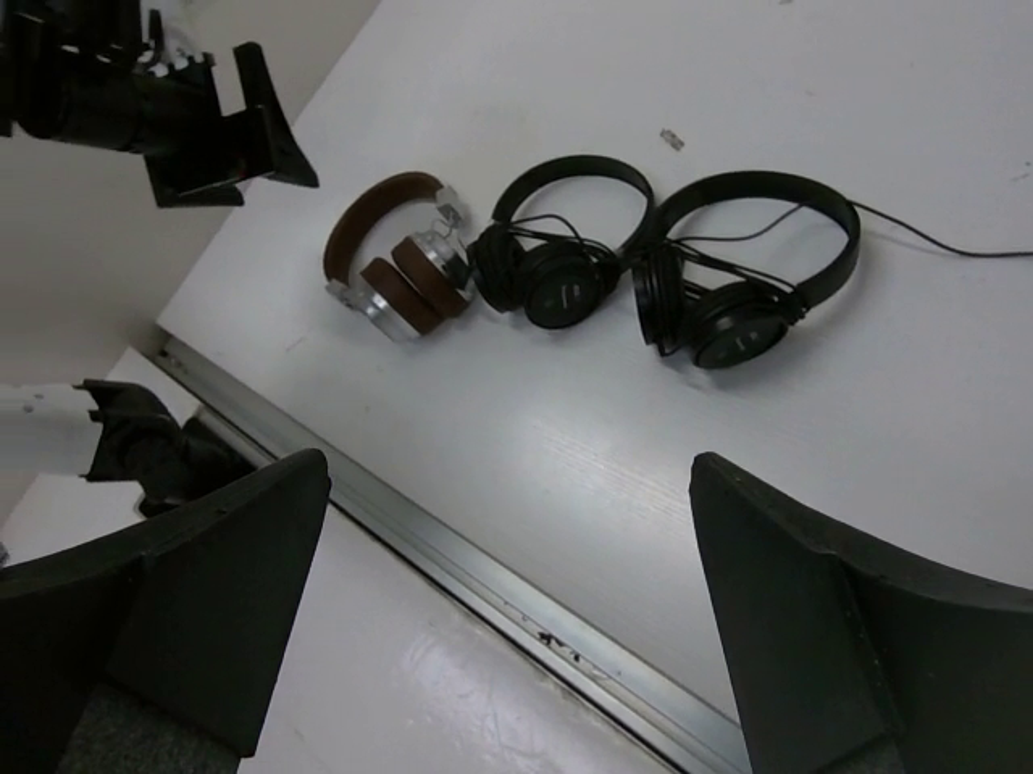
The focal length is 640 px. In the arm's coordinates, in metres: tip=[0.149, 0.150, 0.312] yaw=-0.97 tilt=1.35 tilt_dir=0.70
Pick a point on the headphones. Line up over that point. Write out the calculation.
Headphones: at (730, 323)
Where the gripper would land: (735, 606)
Gap right in the picture ~ 0.030 m
Gap up in the picture ~ 0.160 m
Picture right, in the arm's axes = (cos(yaw), sin(yaw)) = (cos(-0.97), sin(-0.97)) = (0.565, -0.825)
Picture up, in the arm's axes = (-sin(yaw), cos(yaw)) = (0.825, 0.565)
Move = gap right * picture right + gap up * picture up = 0.030 * (0.565, -0.825) + 0.160 * (0.825, 0.565) = (0.149, 0.066) m
Target = tip + move = (0.149, 0.150) + (0.149, 0.066) = (0.298, 0.216) m
Distance to move = sqrt(0.149**2 + 0.066**2) = 0.163 m
Lined up before moving (within 0.02 m)? 0.163 >= 0.02, so no
